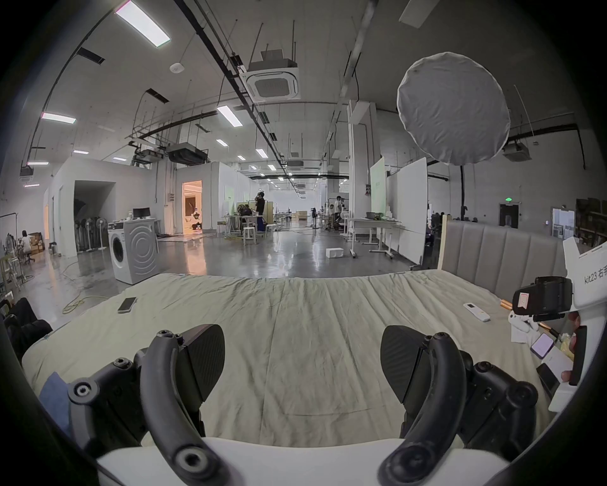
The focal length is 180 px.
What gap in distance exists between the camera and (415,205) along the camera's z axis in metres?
2.632

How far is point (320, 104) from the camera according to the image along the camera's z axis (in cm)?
519.1

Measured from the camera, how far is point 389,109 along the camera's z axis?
498.6 cm

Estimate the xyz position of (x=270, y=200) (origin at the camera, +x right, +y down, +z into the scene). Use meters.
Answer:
(-1.358, -1.790, 7.239)

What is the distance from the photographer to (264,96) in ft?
9.051

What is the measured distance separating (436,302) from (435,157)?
1.066 m

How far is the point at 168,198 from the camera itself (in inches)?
228.57

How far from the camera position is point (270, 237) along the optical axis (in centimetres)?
552.0

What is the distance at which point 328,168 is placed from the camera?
7161 mm

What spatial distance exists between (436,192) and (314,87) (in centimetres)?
751.6

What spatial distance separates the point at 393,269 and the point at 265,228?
4.457 m

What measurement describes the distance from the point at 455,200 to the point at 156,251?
36.294 feet

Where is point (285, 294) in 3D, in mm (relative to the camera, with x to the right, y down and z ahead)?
(-85, 233, 798)

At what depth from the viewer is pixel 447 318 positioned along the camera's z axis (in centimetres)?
49.5

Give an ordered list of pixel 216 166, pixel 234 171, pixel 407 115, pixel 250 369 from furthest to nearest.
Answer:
pixel 234 171
pixel 216 166
pixel 407 115
pixel 250 369

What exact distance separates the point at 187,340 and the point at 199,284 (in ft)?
3.125

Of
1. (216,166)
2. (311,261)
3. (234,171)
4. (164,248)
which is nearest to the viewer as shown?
(311,261)

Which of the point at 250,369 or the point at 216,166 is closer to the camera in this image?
the point at 250,369

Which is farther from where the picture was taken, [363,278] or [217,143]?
[217,143]

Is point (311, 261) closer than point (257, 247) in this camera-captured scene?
Yes

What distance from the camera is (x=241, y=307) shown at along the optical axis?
26.02 inches

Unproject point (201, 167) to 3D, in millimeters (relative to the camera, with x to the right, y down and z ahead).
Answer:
(-4178, -3132, 6198)

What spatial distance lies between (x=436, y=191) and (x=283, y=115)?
8035 millimetres
